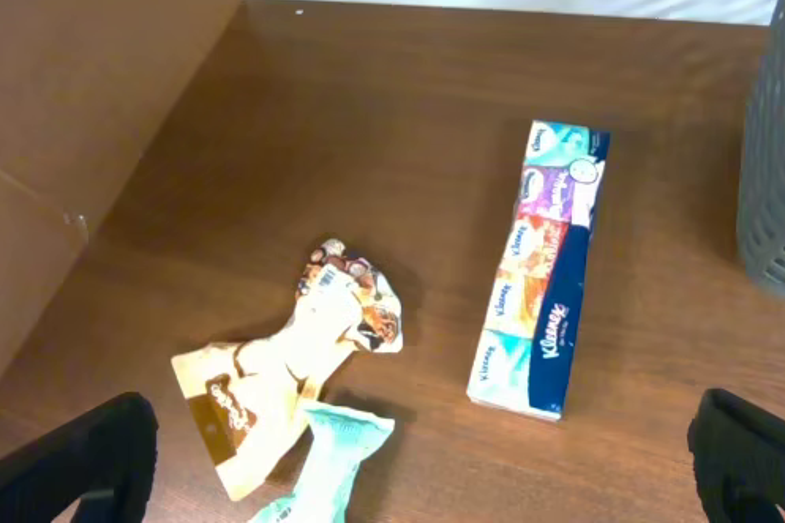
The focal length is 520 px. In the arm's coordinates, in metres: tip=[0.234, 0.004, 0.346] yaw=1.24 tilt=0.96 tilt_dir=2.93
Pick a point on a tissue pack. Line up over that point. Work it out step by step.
Tissue pack: pixel (545, 270)
Spot straight below the gripper: (519, 492)
Offset right in the picture ~ 0.034 m
Offset up in the picture ~ 0.165 m
Picture right, in the arm's axes = (cos(yaw), sin(yaw)) = (cos(1.24), sin(1.24)) = (0.325, 0.946)
Picture up, in the arm's axes = (-sin(yaw), cos(yaw)) = (-0.946, 0.325)
Move = offset right * picture right + offset up * picture up = 0.034 * (0.325, 0.946) + 0.165 * (-0.946, 0.325) = (-0.145, 0.086) m
Target = tip + move = (0.234, 0.004) + (-0.145, 0.086) = (0.089, 0.090) m
Distance to move = sqrt((-0.145)**2 + 0.086**2) = 0.169 m
Lined up already (within 0.02 m)? 0.169 >= 0.02, so no
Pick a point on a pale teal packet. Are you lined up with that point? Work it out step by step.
Pale teal packet: pixel (332, 460)
Spot straight below the gripper: (519, 492)
Offset right in the picture ~ -0.149 m
Offset up in the picture ~ 0.023 m
Picture right, in the arm's axes = (cos(yaw), sin(yaw)) = (cos(1.24), sin(1.24)) = (0.325, 0.946)
Picture up, in the arm's axes = (-sin(yaw), cos(yaw)) = (-0.946, 0.325)
Move = offset right * picture right + offset up * picture up = -0.149 * (0.325, 0.946) + 0.023 * (-0.946, 0.325) = (-0.070, -0.133) m
Target = tip + move = (0.234, 0.004) + (-0.070, -0.133) = (0.164, -0.129) m
Distance to move = sqrt((-0.070)**2 + (-0.133)**2) = 0.150 m
Lined up (within 0.02 m)? 0.150 >= 0.02, so no
